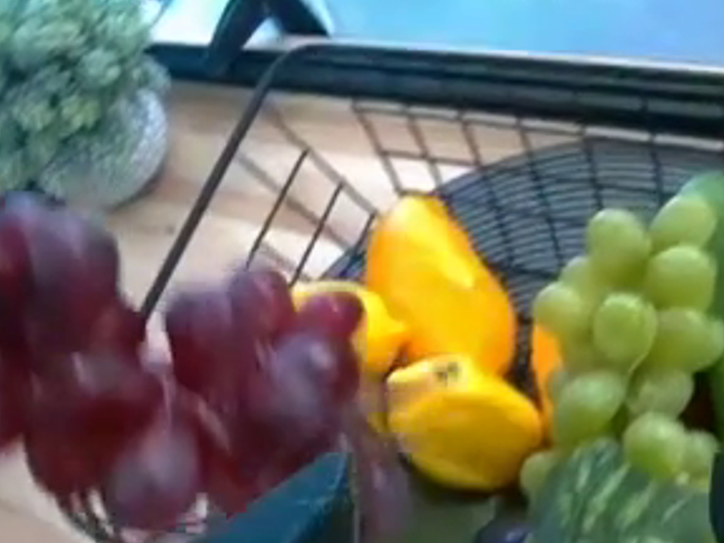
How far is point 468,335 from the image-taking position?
0.363 meters

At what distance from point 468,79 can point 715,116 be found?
132mm

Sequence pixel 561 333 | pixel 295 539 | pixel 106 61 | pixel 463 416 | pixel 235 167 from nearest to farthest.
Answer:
pixel 295 539 → pixel 561 333 → pixel 463 416 → pixel 106 61 → pixel 235 167

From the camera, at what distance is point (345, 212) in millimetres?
497

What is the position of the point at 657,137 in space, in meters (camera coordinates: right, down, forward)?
(0.155, -0.070, 0.418)

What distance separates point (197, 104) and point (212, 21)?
58 mm

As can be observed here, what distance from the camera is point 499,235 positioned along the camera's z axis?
43.5 cm

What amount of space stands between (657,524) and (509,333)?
0.556 feet

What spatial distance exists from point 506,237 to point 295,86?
8.08 inches

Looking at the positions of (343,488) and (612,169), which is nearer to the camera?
(343,488)

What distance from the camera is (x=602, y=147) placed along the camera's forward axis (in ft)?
1.408

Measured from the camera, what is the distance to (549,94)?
45.7cm

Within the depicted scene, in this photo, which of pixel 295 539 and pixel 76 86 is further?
pixel 76 86

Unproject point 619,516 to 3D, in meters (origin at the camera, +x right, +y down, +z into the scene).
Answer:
(0.071, 0.067, 0.212)

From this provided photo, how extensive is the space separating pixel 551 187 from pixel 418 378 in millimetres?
159

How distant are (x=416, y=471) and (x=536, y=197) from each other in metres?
0.173

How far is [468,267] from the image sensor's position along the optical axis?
38.5 centimetres

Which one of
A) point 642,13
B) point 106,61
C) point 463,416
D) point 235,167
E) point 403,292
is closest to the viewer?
point 463,416

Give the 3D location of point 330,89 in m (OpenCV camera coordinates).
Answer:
(-0.018, -0.117, 0.545)

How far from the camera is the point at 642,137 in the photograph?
422 mm

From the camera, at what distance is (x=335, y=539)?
9.1 centimetres

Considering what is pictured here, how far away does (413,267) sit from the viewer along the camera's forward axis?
1.264 ft

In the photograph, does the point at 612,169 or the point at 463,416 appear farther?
the point at 612,169
